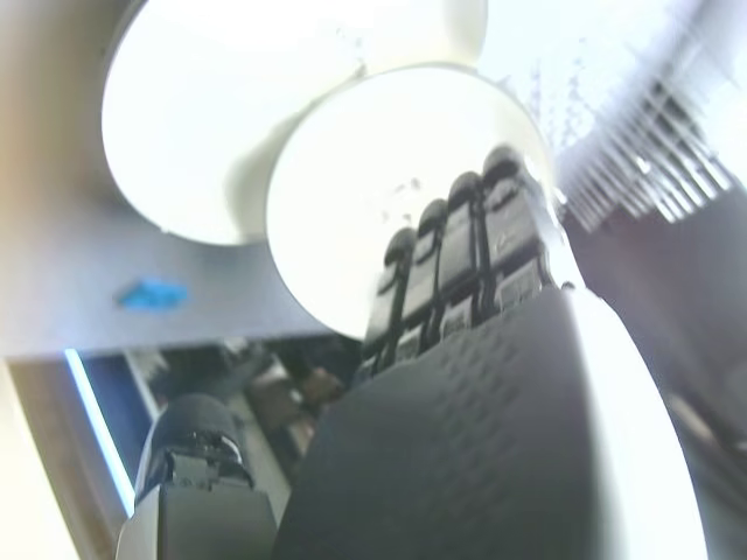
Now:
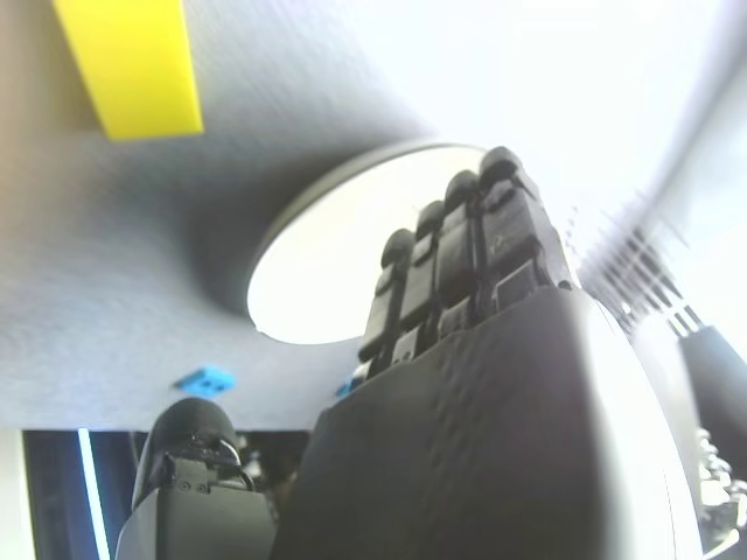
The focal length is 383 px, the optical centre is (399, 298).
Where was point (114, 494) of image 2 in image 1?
[117, 408]
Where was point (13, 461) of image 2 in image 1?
[1, 389]
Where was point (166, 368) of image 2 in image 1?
[91, 282]
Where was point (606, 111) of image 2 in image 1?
out of view
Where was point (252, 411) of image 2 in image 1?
[230, 319]
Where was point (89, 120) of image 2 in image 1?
out of view
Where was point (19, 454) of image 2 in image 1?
[6, 381]
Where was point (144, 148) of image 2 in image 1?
out of view
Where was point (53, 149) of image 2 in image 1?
out of view
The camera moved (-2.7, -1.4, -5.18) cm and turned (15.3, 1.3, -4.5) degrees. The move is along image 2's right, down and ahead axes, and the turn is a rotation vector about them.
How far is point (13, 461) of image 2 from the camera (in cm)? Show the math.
Match in image 1: (1, 389)
Lens distortion: too large to triangulate
Depth ≈ 42.3 cm
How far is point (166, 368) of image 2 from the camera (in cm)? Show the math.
Match in image 1: (91, 282)
Lens distortion: small
Without the rotation = (91, 282) rotated by (-15.3, -1.3, 4.5) degrees = (69, 361)
Disparity in x = 69 - 166 = -97 px
Pixels from centre = 69 - 399 = -330 px
Depth = (focal length × move right - pixels from centre × move ahead) / disparity = (383 × (-2.7) - (-330) × (-5.18)) / (-97) = (-1034.1 - 1709.4) / (-97) = -2743.5 / (-97) = 28.3 cm
